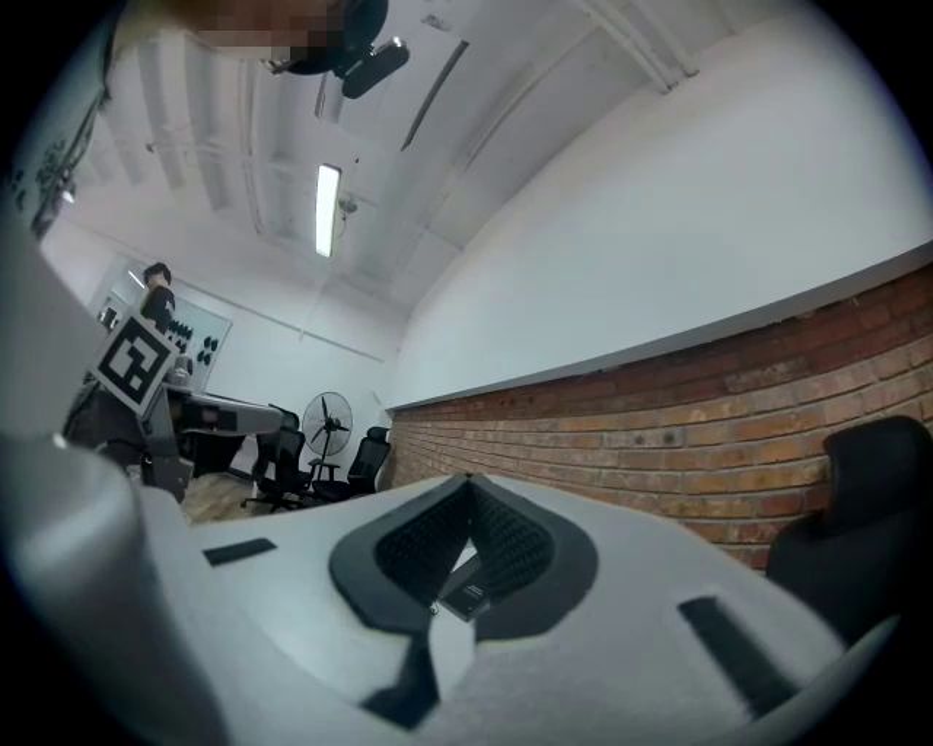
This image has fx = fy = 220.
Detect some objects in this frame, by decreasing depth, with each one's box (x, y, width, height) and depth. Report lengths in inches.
black standing fan: [302, 392, 51, 67], 93.8 in
black office chair: [312, 427, 79, 76], 88.8 in
black office chair: [241, 428, 70, 86], 60.2 in
fluorescent ceiling light: [315, 165, 26, 93], 59.3 in

